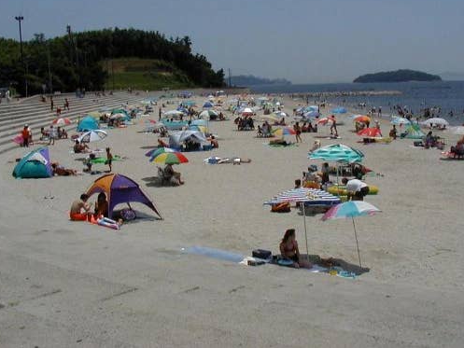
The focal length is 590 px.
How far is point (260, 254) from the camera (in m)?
9.258
